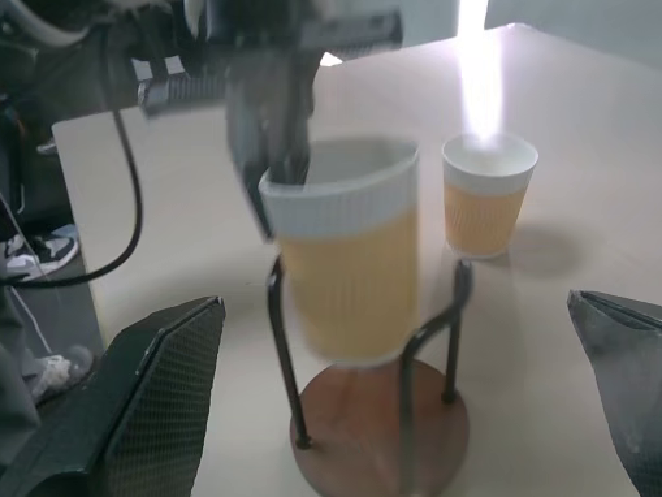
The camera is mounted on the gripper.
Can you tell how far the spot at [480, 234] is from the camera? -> About 41.1 centimeters
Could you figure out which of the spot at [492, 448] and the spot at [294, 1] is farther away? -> The spot at [492, 448]
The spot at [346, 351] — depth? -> About 24.3 centimeters
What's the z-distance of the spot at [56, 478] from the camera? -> About 5.6 centimeters
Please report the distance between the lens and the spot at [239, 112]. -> About 22.1 centimeters
